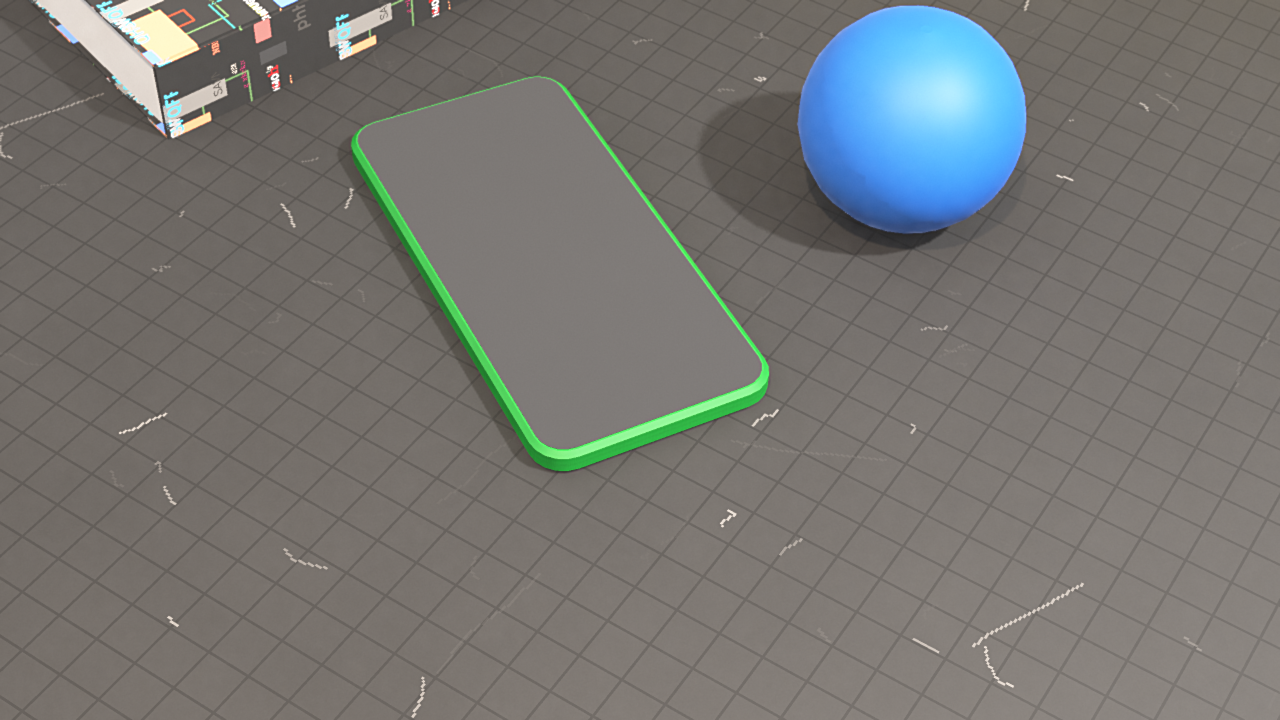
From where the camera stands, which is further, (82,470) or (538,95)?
(538,95)

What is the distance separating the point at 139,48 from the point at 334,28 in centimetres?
6.6

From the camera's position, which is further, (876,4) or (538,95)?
(876,4)

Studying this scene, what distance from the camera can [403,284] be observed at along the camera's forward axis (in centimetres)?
57.8

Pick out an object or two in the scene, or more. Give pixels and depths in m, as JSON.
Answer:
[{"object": "phone", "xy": [557, 273], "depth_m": 0.572}]

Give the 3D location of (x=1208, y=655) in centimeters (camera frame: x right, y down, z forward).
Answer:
(14.3, 7.4, 49.8)

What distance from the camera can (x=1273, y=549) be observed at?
52.2 centimetres

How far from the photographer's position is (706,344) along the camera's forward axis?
1.819 feet

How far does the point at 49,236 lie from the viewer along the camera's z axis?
1.927ft

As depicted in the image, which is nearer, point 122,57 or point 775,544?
point 775,544

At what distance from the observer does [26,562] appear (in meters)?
0.51

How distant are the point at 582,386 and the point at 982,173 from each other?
13.0cm

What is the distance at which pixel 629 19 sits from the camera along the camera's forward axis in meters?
0.67

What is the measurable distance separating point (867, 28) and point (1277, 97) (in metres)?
0.17

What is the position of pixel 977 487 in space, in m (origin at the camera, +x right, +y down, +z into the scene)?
(0.091, 0.034, 0.533)

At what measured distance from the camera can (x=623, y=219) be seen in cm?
58.8

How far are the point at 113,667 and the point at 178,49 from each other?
8.15 inches

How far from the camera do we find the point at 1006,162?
56.7 cm
